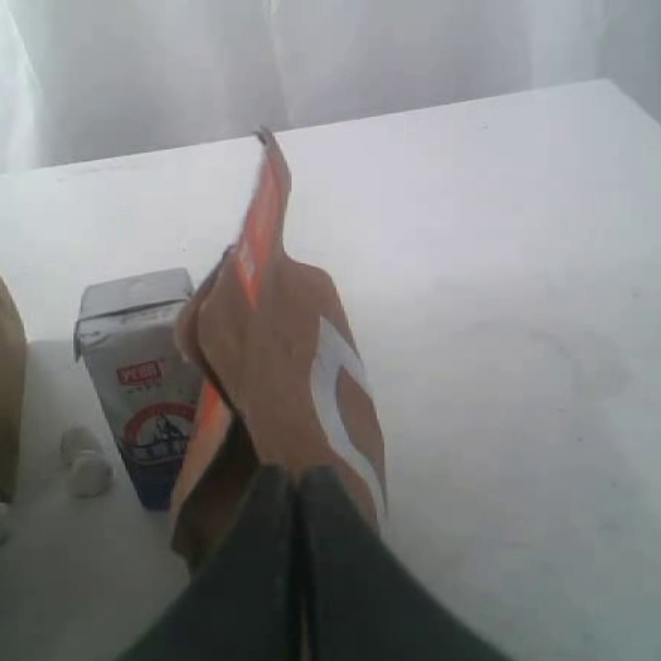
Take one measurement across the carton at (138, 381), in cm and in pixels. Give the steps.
Physical span ≈ 10.8 cm
Edges: (129, 279), (149, 507)
Span in the image = √((149 − 129)² + (507 − 279)²) = 229 px
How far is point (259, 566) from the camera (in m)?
0.086
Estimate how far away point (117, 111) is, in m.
0.784
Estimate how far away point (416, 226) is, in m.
0.536
